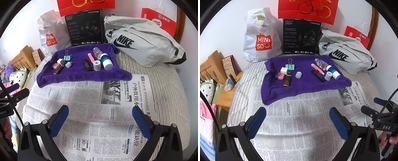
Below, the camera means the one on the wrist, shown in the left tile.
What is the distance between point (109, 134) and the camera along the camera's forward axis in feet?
0.55

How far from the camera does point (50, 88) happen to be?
0.27 metres

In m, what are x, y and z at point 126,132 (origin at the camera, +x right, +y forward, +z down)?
(0.070, 0.165, 0.128)

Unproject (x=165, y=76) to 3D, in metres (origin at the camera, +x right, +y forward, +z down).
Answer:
(0.313, 0.263, -0.035)

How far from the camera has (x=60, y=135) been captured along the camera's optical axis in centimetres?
16.4

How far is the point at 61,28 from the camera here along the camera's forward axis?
0.32 meters

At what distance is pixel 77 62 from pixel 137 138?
0.38 meters

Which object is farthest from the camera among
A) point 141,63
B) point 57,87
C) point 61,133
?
point 141,63

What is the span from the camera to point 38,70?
36.4cm

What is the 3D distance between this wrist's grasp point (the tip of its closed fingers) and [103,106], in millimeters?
95

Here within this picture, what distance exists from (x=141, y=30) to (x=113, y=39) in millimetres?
162

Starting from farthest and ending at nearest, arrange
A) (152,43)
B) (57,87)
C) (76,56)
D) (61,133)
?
1. (76,56)
2. (57,87)
3. (152,43)
4. (61,133)

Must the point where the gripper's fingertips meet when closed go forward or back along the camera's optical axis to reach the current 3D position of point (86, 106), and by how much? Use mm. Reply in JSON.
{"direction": "forward", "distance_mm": 94}

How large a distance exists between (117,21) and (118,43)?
0.389ft

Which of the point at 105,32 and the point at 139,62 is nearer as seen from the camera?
the point at 139,62

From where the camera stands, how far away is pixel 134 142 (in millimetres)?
146

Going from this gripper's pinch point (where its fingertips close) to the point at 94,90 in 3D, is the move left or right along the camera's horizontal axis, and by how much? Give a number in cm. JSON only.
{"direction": "left", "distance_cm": 2.1}

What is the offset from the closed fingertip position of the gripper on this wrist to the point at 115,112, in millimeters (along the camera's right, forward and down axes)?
(42, 75, 44)

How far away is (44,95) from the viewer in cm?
25.5

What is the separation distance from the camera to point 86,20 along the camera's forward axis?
0.30 meters

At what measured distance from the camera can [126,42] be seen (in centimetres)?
29.1

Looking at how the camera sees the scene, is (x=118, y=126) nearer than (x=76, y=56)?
Yes

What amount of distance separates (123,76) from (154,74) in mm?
158

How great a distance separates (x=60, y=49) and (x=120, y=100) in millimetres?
475

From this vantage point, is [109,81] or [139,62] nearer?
[109,81]

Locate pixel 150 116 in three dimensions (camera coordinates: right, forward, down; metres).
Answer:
(0.152, 0.180, 0.098)

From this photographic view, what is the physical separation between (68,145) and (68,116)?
0.10m
